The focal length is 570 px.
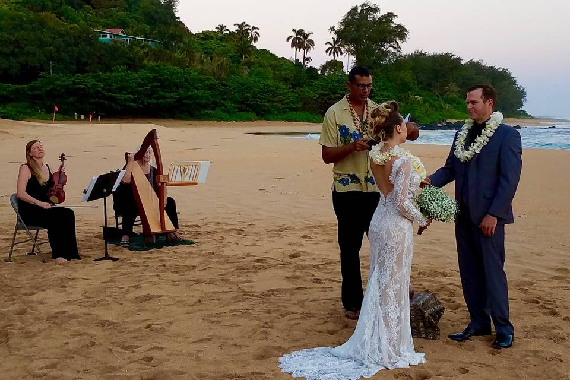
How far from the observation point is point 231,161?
1825 centimetres

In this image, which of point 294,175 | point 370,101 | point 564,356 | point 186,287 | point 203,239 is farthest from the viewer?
point 294,175

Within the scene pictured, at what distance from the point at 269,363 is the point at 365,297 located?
0.79 metres

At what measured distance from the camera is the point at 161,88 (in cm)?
5028

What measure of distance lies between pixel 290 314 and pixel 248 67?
2589 inches

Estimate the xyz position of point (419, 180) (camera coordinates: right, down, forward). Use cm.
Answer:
(90, -7, 382)

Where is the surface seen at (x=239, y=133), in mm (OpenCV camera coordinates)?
(-2585, -3227, 32562)

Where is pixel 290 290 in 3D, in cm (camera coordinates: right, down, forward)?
(6, 100, 570)

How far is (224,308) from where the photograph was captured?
5148 millimetres

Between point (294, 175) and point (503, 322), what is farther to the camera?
point (294, 175)

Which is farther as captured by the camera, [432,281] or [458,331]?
[432,281]

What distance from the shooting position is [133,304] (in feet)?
17.4

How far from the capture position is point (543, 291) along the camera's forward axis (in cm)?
550

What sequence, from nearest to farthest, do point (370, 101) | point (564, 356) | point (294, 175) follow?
point (564, 356), point (370, 101), point (294, 175)

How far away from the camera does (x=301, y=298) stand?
5422 millimetres

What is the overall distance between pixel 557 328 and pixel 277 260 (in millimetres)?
3286

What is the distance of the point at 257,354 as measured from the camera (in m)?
4.08

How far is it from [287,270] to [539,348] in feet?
9.75

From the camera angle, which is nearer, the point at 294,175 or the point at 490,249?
the point at 490,249

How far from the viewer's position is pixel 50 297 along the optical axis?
18.2ft

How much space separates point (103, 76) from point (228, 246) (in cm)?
4280

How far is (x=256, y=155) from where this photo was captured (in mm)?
20016

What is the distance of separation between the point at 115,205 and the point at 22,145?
15.2 metres
